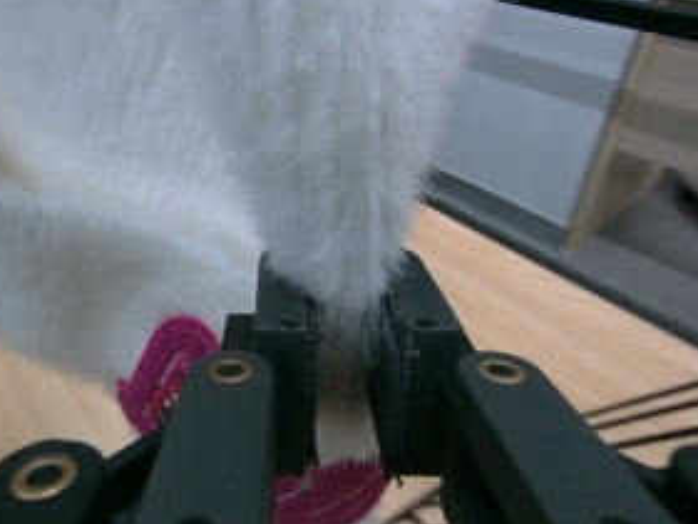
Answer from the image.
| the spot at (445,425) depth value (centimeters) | 8.1 |
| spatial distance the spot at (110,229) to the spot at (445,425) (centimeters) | 11.4 |
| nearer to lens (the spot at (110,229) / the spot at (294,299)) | spot at (294,299) |
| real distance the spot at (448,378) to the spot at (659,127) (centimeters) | 146.3 |
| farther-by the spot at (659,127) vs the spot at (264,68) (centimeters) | 124.2 |
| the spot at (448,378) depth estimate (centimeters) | 7.7 |
